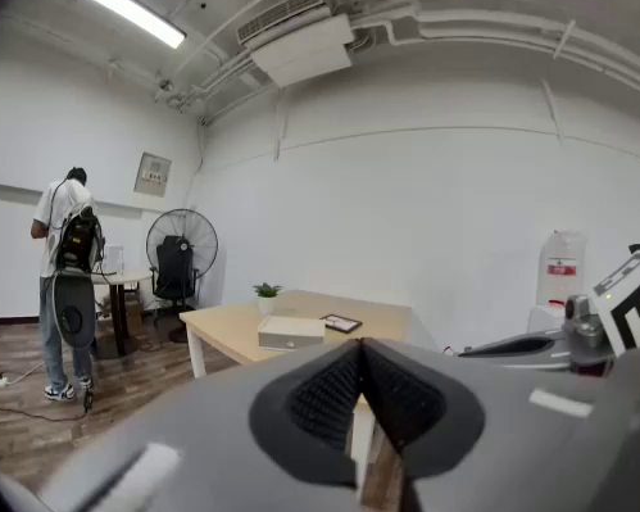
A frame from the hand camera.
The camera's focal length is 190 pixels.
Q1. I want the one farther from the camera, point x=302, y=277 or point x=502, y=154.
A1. point x=302, y=277

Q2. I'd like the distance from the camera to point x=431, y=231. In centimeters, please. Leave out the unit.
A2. 119.3

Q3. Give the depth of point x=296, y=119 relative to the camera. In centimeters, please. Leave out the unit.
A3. 183.8

